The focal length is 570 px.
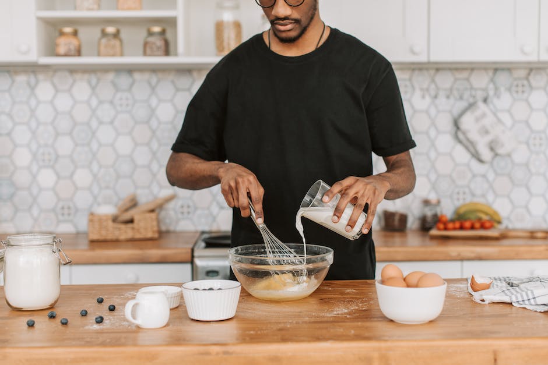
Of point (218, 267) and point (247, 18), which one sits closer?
point (218, 267)

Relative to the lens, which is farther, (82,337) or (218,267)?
(218,267)

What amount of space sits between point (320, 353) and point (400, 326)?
20 centimetres

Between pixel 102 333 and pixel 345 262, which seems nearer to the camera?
pixel 102 333

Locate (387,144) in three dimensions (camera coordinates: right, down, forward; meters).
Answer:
(0.36, -0.12, 1.82)

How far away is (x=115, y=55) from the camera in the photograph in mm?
2742

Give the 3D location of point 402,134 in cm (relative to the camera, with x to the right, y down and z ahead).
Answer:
(41, -15, 181)

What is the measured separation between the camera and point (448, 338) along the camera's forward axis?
41.2 inches

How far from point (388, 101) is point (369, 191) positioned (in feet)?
1.70

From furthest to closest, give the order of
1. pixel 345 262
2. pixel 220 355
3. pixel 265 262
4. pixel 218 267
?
pixel 218 267 > pixel 345 262 > pixel 265 262 > pixel 220 355

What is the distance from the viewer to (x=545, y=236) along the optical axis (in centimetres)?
270

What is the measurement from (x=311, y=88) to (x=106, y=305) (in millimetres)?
893

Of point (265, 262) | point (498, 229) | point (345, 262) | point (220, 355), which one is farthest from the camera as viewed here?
point (498, 229)

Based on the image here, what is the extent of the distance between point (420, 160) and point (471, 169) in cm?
28

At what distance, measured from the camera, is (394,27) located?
267 cm

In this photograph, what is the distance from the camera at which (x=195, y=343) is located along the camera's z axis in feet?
3.38

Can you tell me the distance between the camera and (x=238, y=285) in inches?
47.8

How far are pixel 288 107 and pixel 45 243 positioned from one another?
84cm

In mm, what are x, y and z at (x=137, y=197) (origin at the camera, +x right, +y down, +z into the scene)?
(-727, 78, 3031)

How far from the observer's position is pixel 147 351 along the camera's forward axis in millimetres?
1008

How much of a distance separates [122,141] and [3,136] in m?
0.63

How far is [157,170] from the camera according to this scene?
303 cm

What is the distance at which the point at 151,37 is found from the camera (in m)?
2.74
